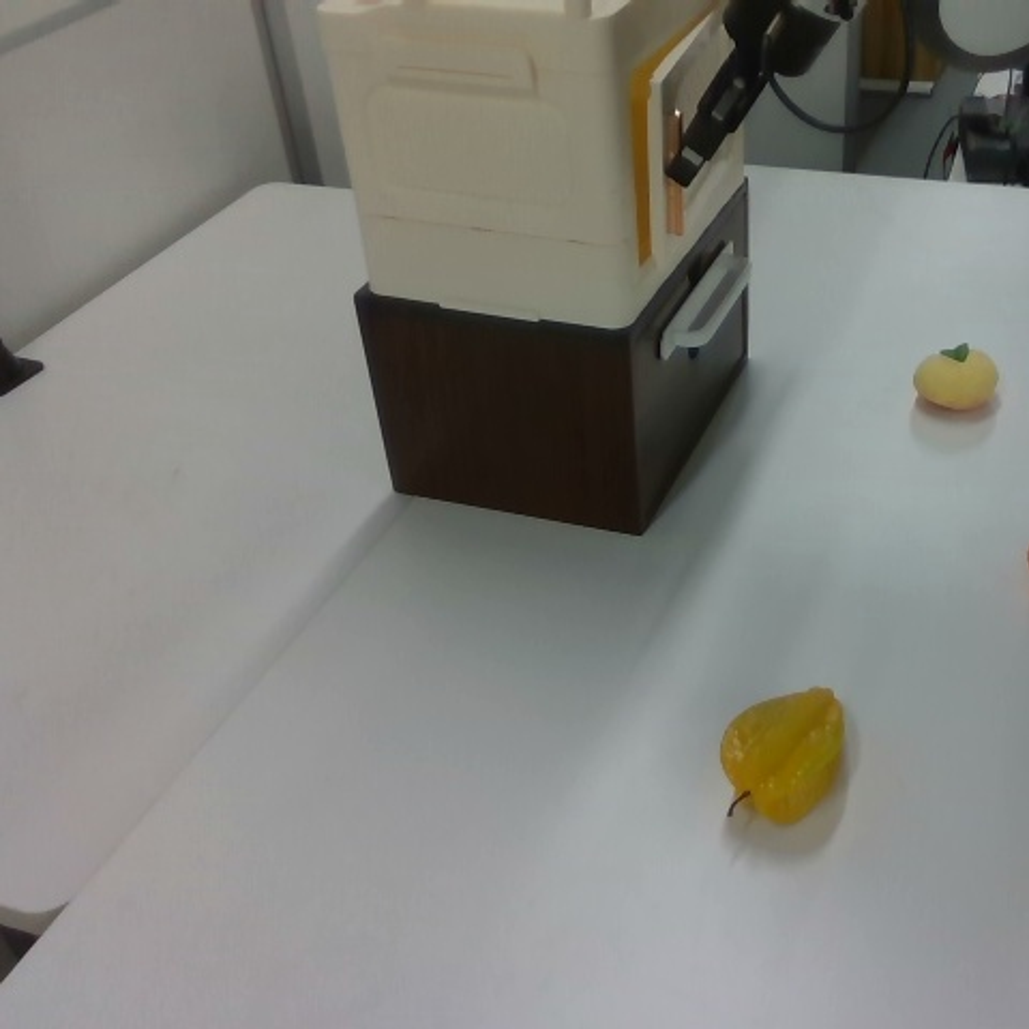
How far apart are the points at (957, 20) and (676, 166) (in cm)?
28.9
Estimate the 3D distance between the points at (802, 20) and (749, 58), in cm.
4.7
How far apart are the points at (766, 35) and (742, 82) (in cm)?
4.0
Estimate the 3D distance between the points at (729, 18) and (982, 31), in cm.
21.4
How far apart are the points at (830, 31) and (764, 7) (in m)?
0.051
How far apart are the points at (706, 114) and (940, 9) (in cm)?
20.3
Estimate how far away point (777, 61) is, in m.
0.927
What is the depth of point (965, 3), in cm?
78.0
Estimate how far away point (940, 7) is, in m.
0.790
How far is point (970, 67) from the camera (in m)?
0.831
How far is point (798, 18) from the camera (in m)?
0.905
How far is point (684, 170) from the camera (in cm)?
102.3
